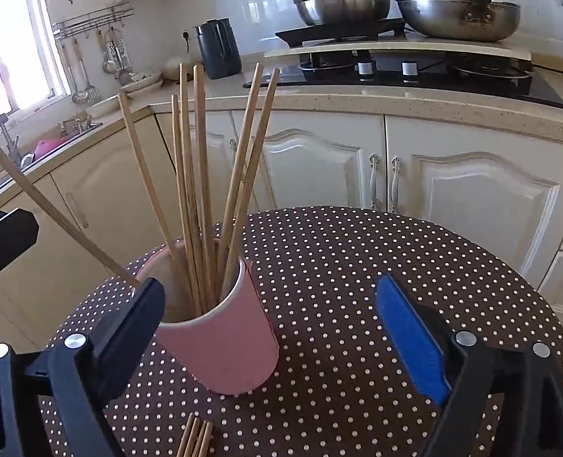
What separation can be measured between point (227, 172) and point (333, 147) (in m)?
0.404

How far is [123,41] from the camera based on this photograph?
1186 mm

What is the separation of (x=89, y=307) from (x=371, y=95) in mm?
562

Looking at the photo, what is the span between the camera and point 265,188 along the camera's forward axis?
84.4 cm

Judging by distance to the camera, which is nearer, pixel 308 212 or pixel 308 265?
pixel 308 265

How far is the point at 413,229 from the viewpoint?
1.095 ft

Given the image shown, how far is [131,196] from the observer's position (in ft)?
3.206

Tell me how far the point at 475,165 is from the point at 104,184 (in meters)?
1.038

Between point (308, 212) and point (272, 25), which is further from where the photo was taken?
point (272, 25)

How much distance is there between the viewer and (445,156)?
0.476 meters

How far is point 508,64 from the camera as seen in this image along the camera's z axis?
0.482 m

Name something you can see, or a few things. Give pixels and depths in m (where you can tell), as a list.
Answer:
- pink cup [220, 347]: 0.180 m
- polka-dot table [366, 287]: 0.288 m
- standing chopsticks [196, 190]

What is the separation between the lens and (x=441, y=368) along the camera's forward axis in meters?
0.069

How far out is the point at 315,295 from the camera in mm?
294

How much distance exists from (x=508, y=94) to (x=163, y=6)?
1720 mm

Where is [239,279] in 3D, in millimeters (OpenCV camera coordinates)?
(-25, 31, 179)

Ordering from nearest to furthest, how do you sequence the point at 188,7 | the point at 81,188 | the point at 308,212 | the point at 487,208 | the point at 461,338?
the point at 461,338 < the point at 308,212 < the point at 487,208 < the point at 81,188 < the point at 188,7

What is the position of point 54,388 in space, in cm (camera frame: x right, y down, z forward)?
(-5.6, 4.3, 5.1)
